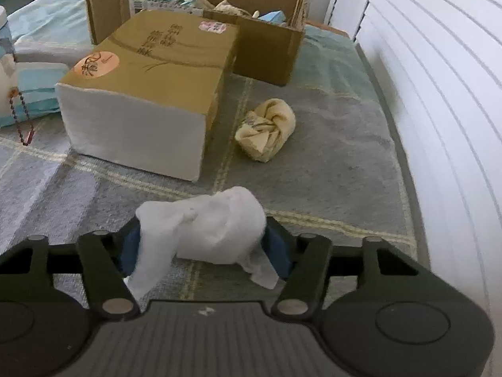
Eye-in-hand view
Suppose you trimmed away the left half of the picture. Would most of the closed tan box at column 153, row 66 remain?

no

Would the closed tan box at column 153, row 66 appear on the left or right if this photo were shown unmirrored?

left

